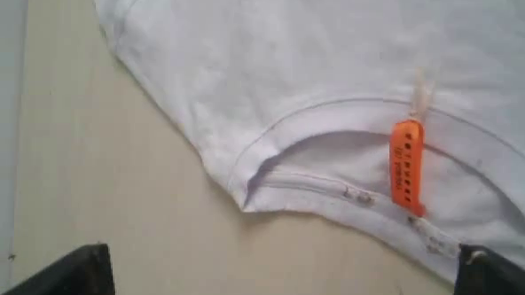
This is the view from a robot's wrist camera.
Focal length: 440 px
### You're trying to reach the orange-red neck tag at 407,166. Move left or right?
right

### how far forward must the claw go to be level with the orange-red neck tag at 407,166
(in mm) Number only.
100

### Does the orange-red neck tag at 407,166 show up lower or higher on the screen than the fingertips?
higher

